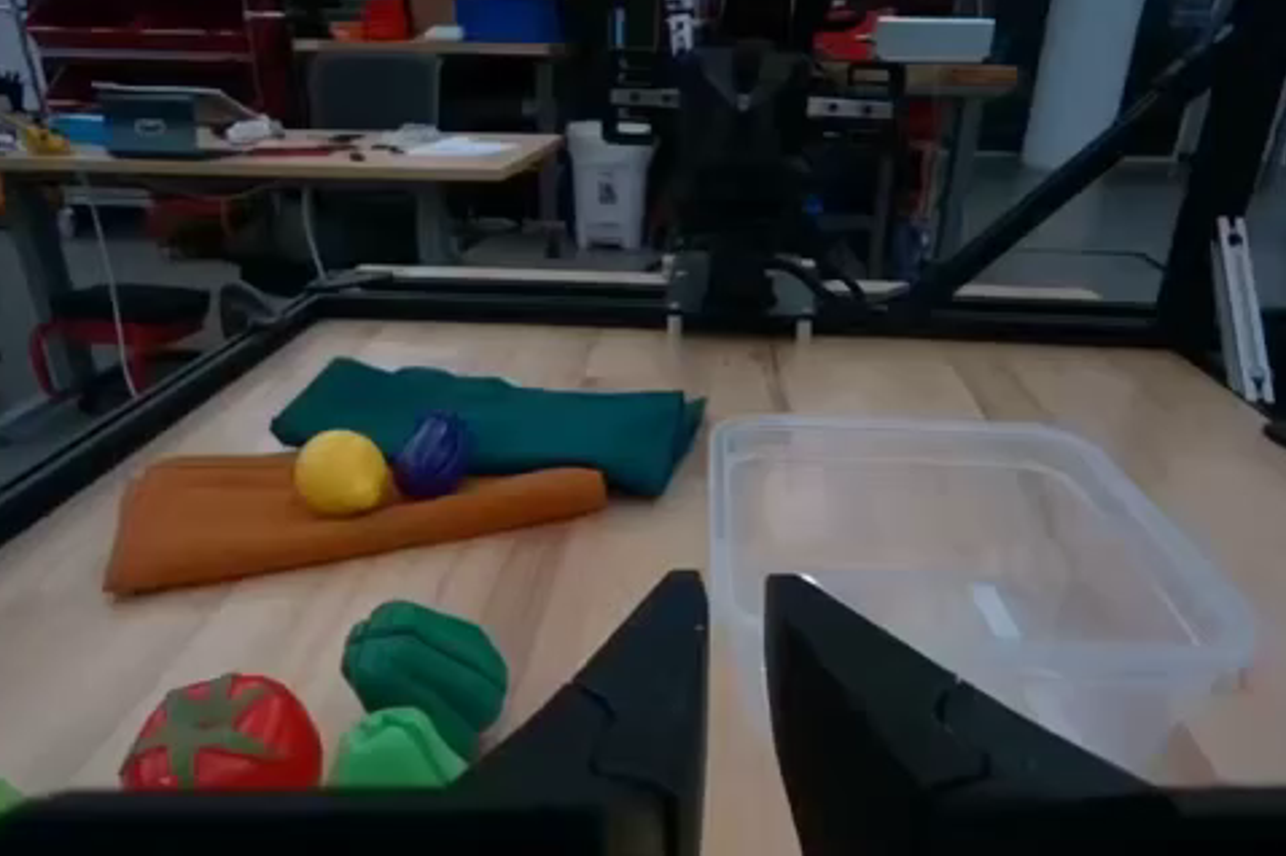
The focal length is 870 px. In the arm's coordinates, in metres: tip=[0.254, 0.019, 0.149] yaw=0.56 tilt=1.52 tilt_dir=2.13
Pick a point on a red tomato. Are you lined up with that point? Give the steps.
Red tomato: pixel (230, 736)
Where the gripper would land if lowered straight down: below the image
Error right in the image: about -0.132 m
Error up in the image: about 0.110 m
Image right, in the arm's axes = (cos(yaw), sin(yaw)) = (cos(0.56), sin(0.56)) = (0.847, 0.531)
Image up, in the arm's axes = (-sin(yaw), cos(yaw)) = (-0.531, 0.847)
Move = error right * image right + error up * image up = -0.132 * (0.847, 0.531) + 0.110 * (-0.531, 0.847) = (-0.170, 0.023) m
New position = tip + move = (0.254, 0.019) + (-0.170, 0.023) = (0.084, 0.042) m
Length of the move = sqrt((-0.170)^2 + 0.023^2) = 0.172 m
Lined up (within 0.02 m)? 0.172 >= 0.02, so no
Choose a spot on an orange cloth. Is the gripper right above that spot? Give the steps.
Orange cloth: pixel (216, 526)
Where the gripper would land if lowered straight down: below the image
Error right in the image: about -0.220 m
Error up in the image: about 0.285 m
Image right, in the arm's axes = (cos(yaw), sin(yaw)) = (cos(0.56), sin(0.56)) = (0.847, 0.531)
Image up, in the arm's axes = (-sin(yaw), cos(yaw)) = (-0.531, 0.847)
Move = error right * image right + error up * image up = -0.220 * (0.847, 0.531) + 0.285 * (-0.531, 0.847) = (-0.338, 0.125) m
New position = tip + move = (0.254, 0.019) + (-0.338, 0.125) = (-0.084, 0.144) m
Length of the move = sqrt((-0.338)^2 + 0.125^2) = 0.360 m
Lined up (within 0.02 m)? 0.360 >= 0.02, so no
